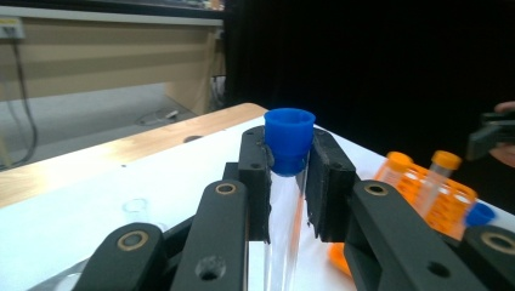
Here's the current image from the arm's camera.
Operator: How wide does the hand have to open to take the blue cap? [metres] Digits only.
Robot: 0.016
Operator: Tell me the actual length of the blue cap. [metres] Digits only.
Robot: 0.025
